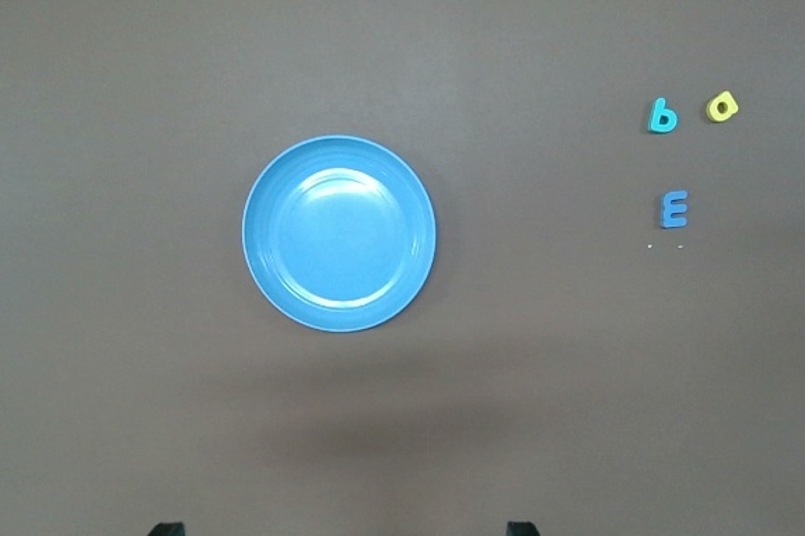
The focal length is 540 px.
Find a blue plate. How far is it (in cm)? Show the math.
Location: (339, 235)
Endpoints: (241, 234), (437, 234)
Size in pixels = 437 - 241 = 196 px
Actual size ≈ 20.0 cm
Distance = focal length × actual size / size in pixels = 540 × 20.0 / 196 = 55.1 cm
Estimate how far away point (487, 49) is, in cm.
53.6
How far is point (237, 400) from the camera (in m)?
0.614
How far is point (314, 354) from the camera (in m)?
0.602
